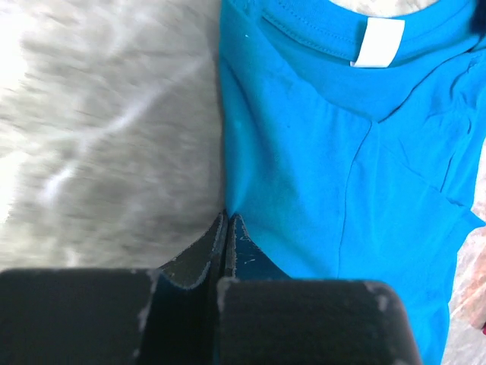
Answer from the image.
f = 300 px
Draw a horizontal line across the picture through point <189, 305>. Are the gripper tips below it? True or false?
false
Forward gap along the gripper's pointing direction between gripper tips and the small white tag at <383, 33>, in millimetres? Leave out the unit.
78
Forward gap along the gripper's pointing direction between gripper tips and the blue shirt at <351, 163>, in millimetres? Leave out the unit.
47
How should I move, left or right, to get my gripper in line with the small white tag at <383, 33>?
right
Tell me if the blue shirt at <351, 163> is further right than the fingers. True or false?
true
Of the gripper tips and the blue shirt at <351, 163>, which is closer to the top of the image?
the blue shirt at <351, 163>
